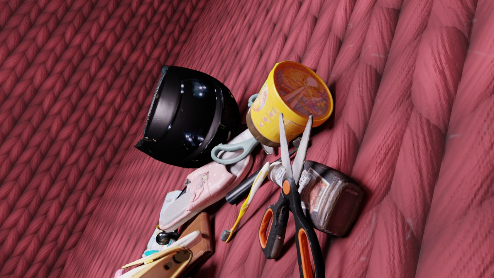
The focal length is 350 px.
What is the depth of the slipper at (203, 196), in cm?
77.2
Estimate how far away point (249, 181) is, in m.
0.626
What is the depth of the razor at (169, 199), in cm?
87.9
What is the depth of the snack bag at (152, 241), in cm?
92.9
